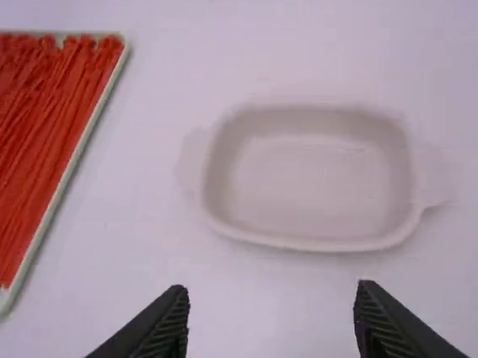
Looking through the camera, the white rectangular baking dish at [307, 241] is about 26.9cm away.
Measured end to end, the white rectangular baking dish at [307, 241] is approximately 22.4cm.
